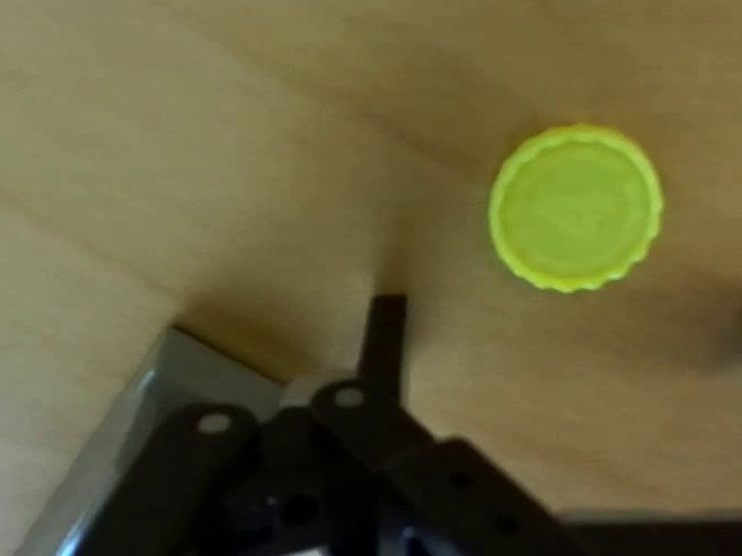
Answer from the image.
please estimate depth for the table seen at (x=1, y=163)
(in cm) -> Estimated at 15.2 centimeters.
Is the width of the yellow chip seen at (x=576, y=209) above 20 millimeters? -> Yes.
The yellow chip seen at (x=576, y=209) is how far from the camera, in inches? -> 5.9 inches or so.
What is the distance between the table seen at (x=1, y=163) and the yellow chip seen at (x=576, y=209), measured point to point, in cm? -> My estimate is 10.7 centimeters.
